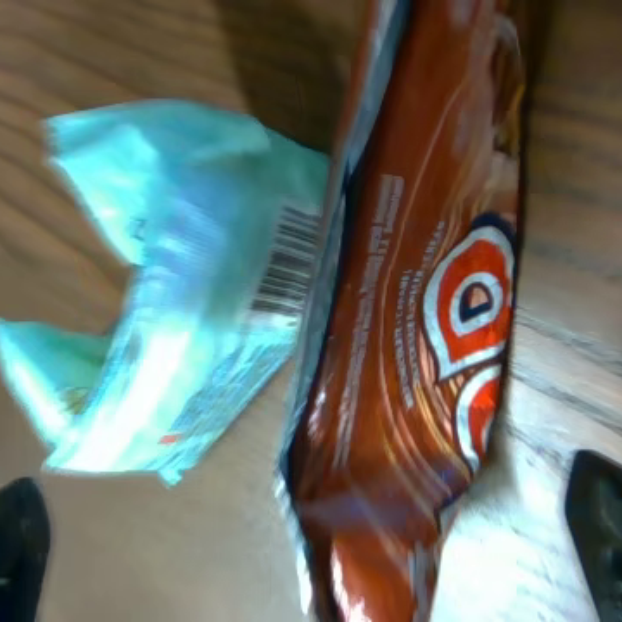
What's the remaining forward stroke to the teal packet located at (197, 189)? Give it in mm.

36mm along the approach axis.

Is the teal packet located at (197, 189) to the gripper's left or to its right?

It's left for the teal packet located at (197, 189).

